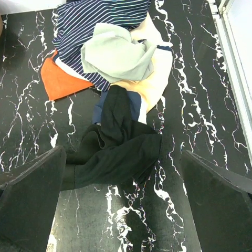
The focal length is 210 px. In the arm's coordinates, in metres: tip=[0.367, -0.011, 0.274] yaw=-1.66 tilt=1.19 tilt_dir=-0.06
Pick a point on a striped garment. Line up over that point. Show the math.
Striped garment: at (87, 26)
Where the gripper would land: (130, 180)
Error right in the picture ≈ -0.079 m
Error up in the picture ≈ 0.288 m
Picture right, in the arm's axes = (cos(yaw), sin(yaw)) = (cos(-1.66), sin(-1.66)) = (-0.089, -0.996)
Picture up, in the arm's axes = (-sin(yaw), cos(yaw)) = (0.996, -0.089)
Move = error right · picture right + error up · picture up = -0.079 · (-0.089, -0.996) + 0.288 · (0.996, -0.089) = (0.294, 0.053) m
Goal = tip + move = (0.367, -0.011) + (0.294, 0.053) = (0.661, 0.042) m
Length of the move = √(0.294² + 0.053²) = 0.299 m
Already lined up (within 0.02 m)? 0.299 ≥ 0.02, so no
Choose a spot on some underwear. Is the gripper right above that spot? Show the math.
Underwear: at (116, 55)
Where the gripper would land: (130, 180)
Error right in the picture ≈ -0.019 m
Error up in the picture ≈ 0.213 m
Picture right, in the arm's axes = (cos(yaw), sin(yaw)) = (cos(-1.66), sin(-1.66)) = (-0.089, -0.996)
Picture up, in the arm's axes = (-sin(yaw), cos(yaw)) = (0.996, -0.089)
Move = error right · picture right + error up · picture up = -0.019 · (-0.089, -0.996) + 0.213 · (0.996, -0.089) = (0.214, 0.000) m
Goal = tip + move = (0.367, -0.011) + (0.214, 0.000) = (0.581, -0.011) m
Length of the move = √(0.214² + 0.000²) = 0.214 m
Lined up (within 0.02 m)? 0.214 ≥ 0.02, so no
